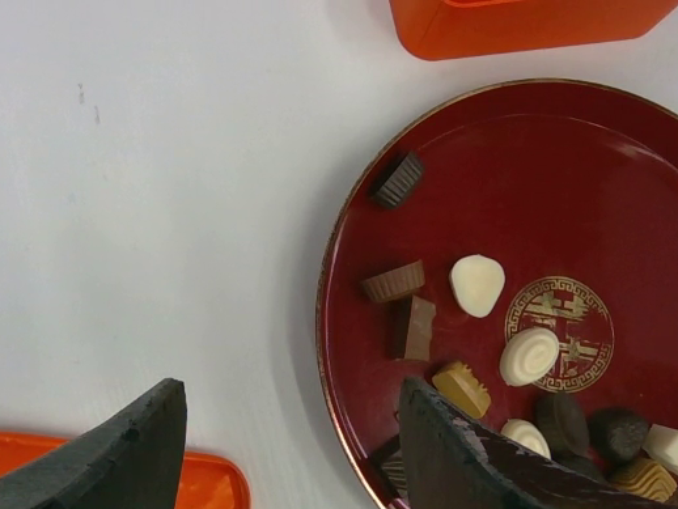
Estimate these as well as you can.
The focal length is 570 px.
Query: Stitching this image onto the left end of a panorama, would the red plate at column 580, row 189 sit nearer the stitch line than the far edge?
Result: Yes.
Query: To centre the round tan emblem in the shot, which way should the camera pan, left or right?
Result: Right.
Query: Which half of the picture would contain the round tan emblem, right or left, after a flip that keeps the top and bottom edges where they are?
Result: Left.
